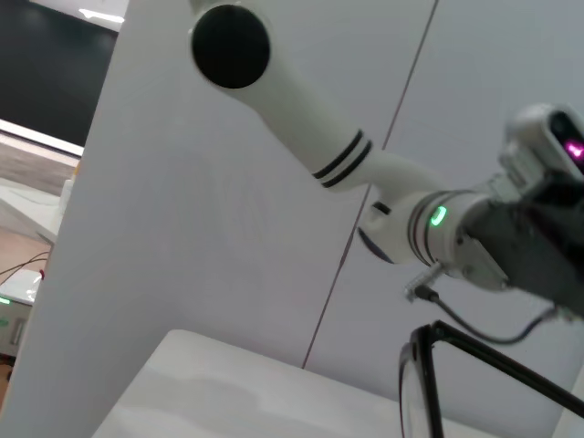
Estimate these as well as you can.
I want to know how far the spot at pixel column 393, row 49 is from the camera. Answer in a sentence.
I'd say 686 millimetres.

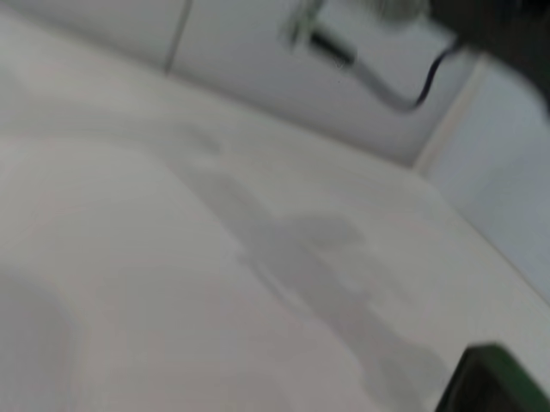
I want to know how far the spot at pixel column 204, row 33 is from the camera. Answer in a sentence.
I'd say 537 millimetres.

